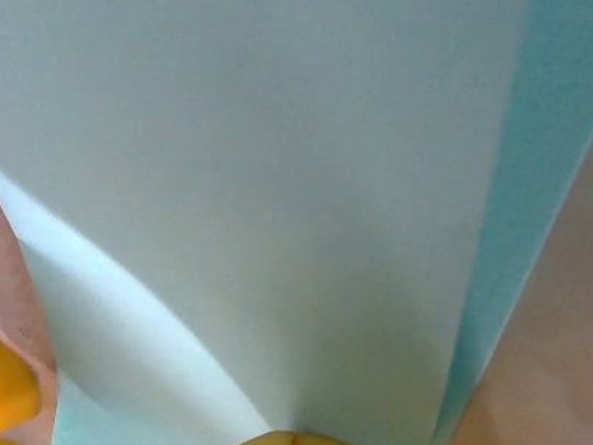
From the camera's point of view, is the point at column 11, row 200 or the point at column 300, row 101 farther away? The point at column 11, row 200.
Find the depth of the point at column 268, row 354. Use centimetres. Round it. Spell it out. Nine centimetres.
Do you think the point at column 17, row 385 or the point at column 327, row 379 is closer to the camera? The point at column 327, row 379.
Tell me how far into the scene the point at column 466, row 330 sits, measured from the camera. Use centimetres. Round it. Spell it out. Six centimetres.
